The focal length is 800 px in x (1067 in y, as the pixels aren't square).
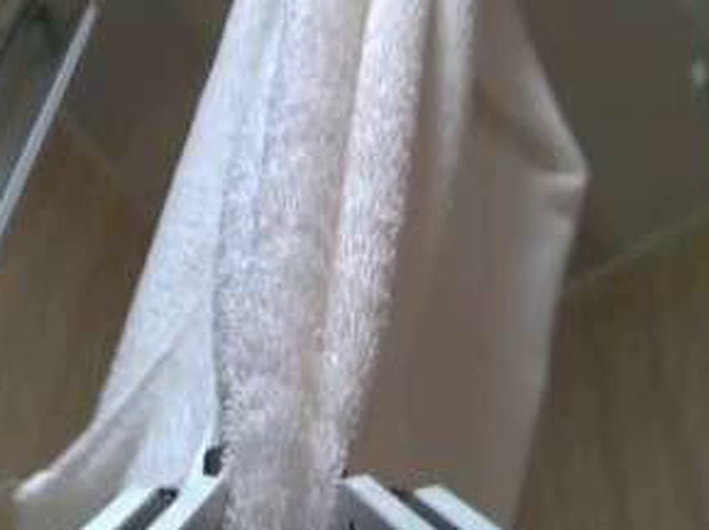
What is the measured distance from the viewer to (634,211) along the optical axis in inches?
46.58

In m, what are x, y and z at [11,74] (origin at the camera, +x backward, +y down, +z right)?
(-0.633, -0.122, -0.293)

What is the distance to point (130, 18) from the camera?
1.106 metres

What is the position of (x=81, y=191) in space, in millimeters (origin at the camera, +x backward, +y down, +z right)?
(-1217, -89, -438)

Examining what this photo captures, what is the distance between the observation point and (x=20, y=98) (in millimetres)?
607

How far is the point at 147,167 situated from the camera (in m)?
1.244

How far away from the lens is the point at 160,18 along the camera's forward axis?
43.34 inches

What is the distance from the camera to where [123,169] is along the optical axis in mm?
1250

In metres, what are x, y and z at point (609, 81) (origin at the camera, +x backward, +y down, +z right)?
(-1.082, -0.181, 0.325)

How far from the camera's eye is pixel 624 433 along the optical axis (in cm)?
112.4

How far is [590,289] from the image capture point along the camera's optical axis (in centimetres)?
125.9

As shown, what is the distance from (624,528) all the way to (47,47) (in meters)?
0.822

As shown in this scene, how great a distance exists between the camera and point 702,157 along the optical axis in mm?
1138
